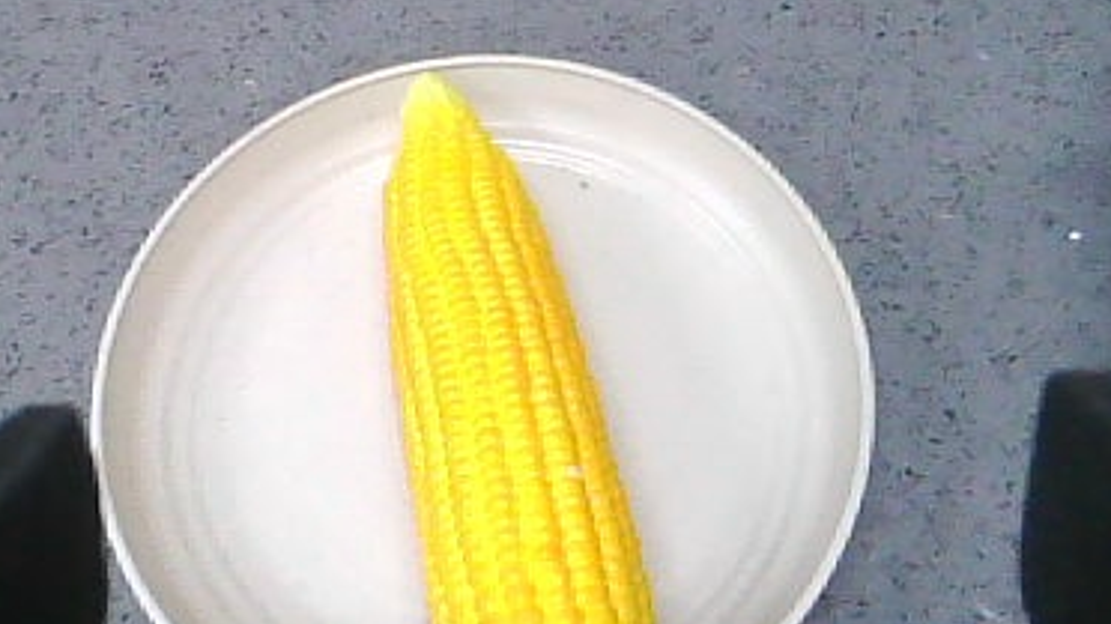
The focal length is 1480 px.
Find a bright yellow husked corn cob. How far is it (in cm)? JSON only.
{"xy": [530, 550], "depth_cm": 32.4}
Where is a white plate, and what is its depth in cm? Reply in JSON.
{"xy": [258, 520], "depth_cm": 37.7}
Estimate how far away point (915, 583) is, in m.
0.376
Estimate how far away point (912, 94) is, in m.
0.467
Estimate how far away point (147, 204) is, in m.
0.440
